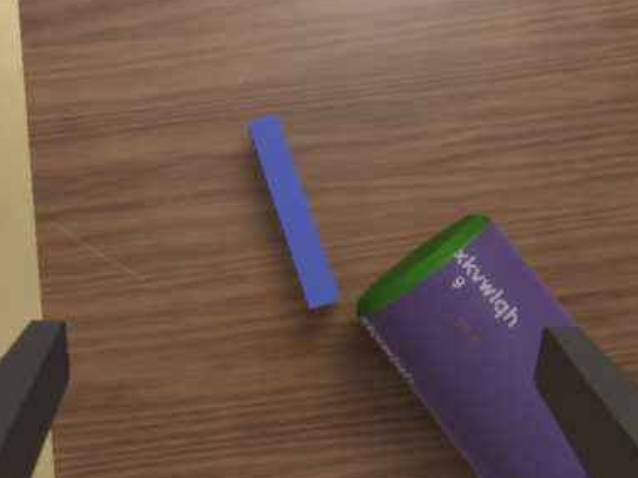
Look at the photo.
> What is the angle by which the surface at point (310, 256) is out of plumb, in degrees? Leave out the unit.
90
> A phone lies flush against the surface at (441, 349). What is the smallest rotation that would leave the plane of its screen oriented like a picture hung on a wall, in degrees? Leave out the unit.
57
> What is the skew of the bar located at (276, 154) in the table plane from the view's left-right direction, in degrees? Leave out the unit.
71
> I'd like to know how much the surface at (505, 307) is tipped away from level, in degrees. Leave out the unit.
16
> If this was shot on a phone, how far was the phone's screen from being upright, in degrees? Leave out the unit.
85
